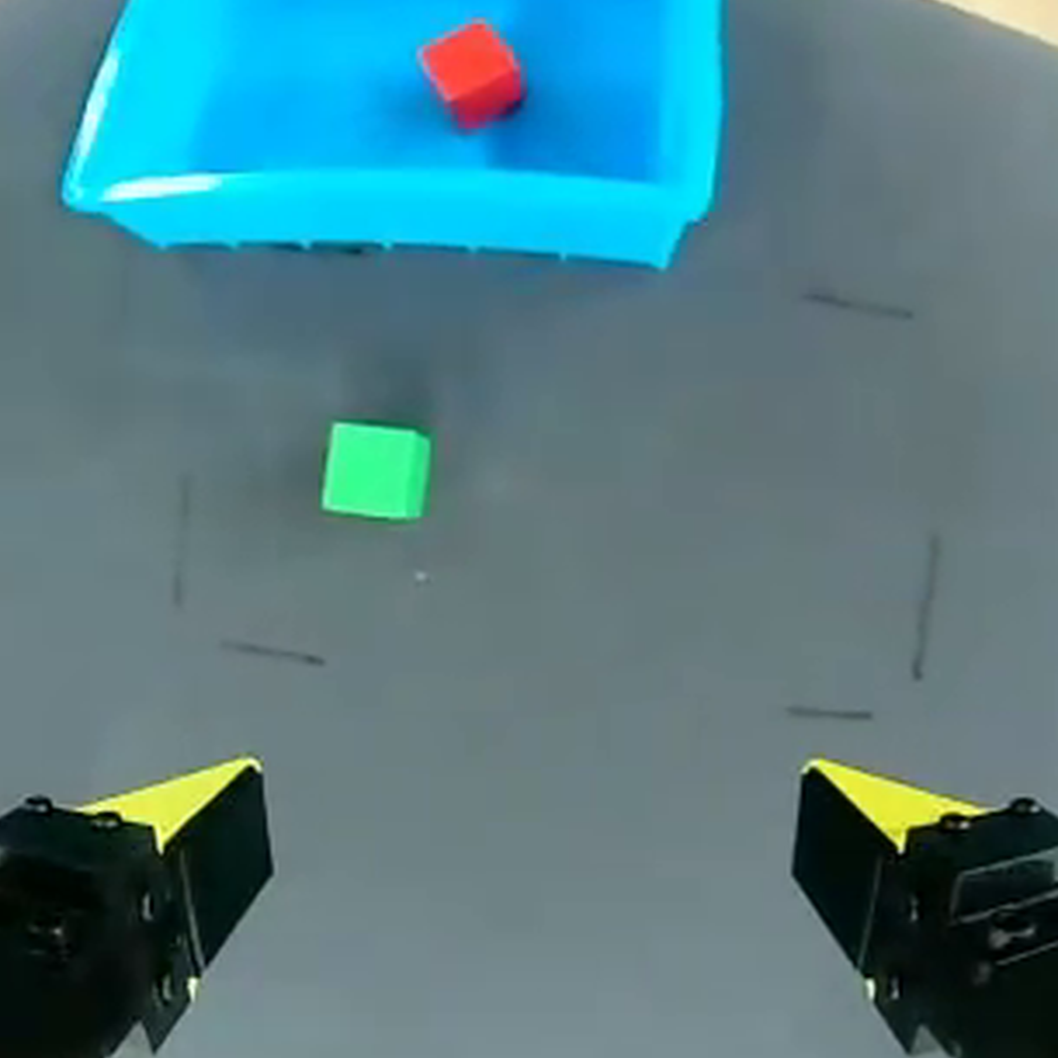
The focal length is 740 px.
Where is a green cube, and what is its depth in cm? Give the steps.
Pixel: (376, 466)
Endpoints: (371, 518), (381, 428)
Apparent size = sqrt((381 - 371)^2 + (518 - 428)^2) = 91 px
Actual size: about 3.1 cm
Distance = focal length * actual size / apparent size = 740 * 3.1 / 91 = 25.2 cm
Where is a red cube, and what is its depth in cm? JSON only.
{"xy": [470, 67], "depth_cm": 23.6}
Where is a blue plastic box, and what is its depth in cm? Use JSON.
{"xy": [261, 102], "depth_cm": 26.9}
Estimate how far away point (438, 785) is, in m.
0.272
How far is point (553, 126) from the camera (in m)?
0.267
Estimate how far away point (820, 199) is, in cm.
26.6
